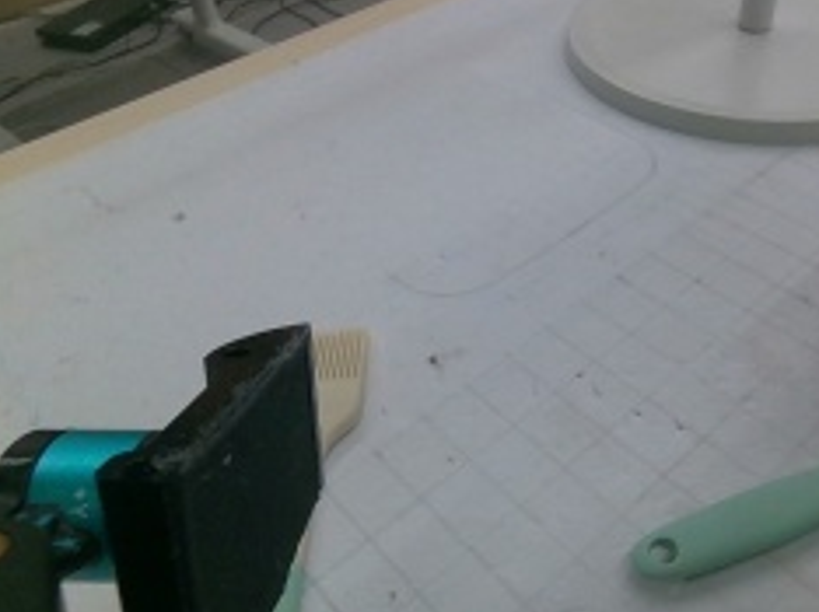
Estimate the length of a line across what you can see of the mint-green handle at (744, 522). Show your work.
Physical size ≈ 1.6 cm
Edge pixels: (735, 498), (758, 554)
Size in pixels = sqrt((758 - 735)^2 + (554 - 498)^2) = 61 px
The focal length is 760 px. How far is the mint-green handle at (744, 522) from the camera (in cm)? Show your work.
Depth = focal length * physical size / size in pixels = 760 * 1.6 / 61 = 19.9 cm
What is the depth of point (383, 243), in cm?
32.2
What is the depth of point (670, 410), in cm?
25.3
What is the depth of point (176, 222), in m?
0.340
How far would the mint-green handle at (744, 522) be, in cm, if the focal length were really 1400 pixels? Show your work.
Depth = focal length * physical size / size in pixels = 1400 * 1.6 / 61 = 36.7 cm
